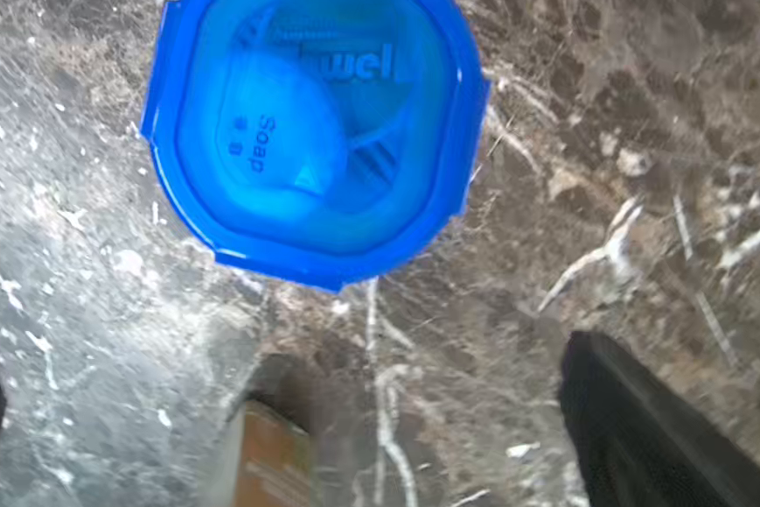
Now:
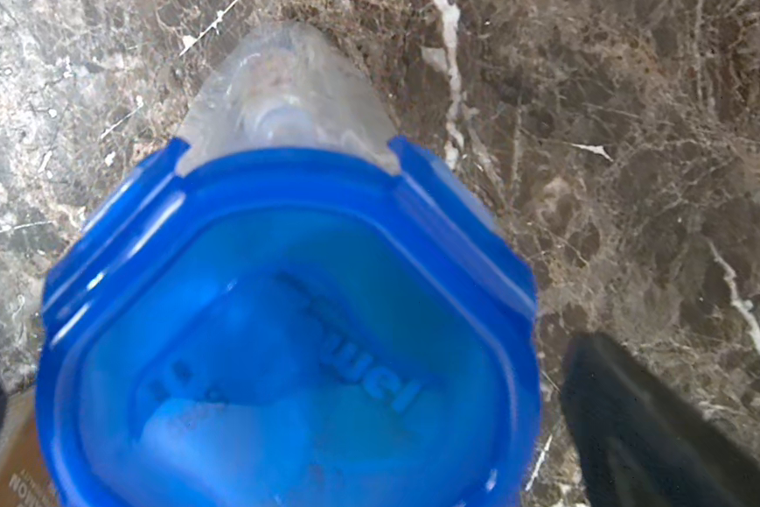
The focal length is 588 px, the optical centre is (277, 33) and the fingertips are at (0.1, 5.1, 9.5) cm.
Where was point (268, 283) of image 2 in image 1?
[266, 44]
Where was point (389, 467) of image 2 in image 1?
[402, 114]
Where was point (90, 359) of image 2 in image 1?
[179, 142]
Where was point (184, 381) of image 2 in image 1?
[245, 129]
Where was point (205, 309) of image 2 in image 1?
[230, 71]
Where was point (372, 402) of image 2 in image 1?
[368, 81]
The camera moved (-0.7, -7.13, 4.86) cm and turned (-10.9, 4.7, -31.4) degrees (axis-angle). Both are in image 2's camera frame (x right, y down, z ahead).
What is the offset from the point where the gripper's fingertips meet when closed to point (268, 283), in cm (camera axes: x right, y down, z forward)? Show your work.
In image 1: (266, 44)
Lens distortion: small
Corrected for the turn = (266, 44) rotated by (10.9, -4.7, 31.4) degrees = (245, -84)
Disparity in y = -84 - 283 = -367 px
Pixels from centre = -84 - 33 = -117 px
Depth = (focal length · move down - pixels from centre · move ahead) / disparity = (588 · (-7.13) - (-117) · 4.86) / (-367) = (-4192.44 - (-568.62)) / (-367) = -3623.82 / (-367) = 9.9 cm
Right of the camera ≈ -0.2 cm
Down from the camera ≈ 3.9 cm
From the fingertips = (right, down, depth) - fingertips = (-0.2, 3.9, 9.9) - (0.1, 5.1, 9.5) = (-0.3, -1.2, 0.4) cm
Between the fingers? maybe
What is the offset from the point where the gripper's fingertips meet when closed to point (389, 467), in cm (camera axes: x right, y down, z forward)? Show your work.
In image 1: (402, 114)
Lens distortion: small
Corrected for the turn = (402, 114) rotated by (10.9, -4.7, 31.4) degrees = (324, 46)
Disparity in y = 46 - 467 = -421 px
Pixels from centre = 46 - 33 = 13 px
Depth = (focal length · move down - pixels from centre · move ahead) / disparity = (588 · (-7.13) - 13 · 4.86) / (-421) = (-4192.44 - 63.18) / (-421) = -4255.62 / (-421) = 10.1 cm
Right of the camera ≈ 1.9 cm
Down from the camera ≈ 7.0 cm
From the fingertips = (right, down, depth) - fingertips = (1.9, 7.0, 10.1) - (0.1, 5.1, 9.5) = (1.8, 1.9, 0.6) cm
Between the fingers? no
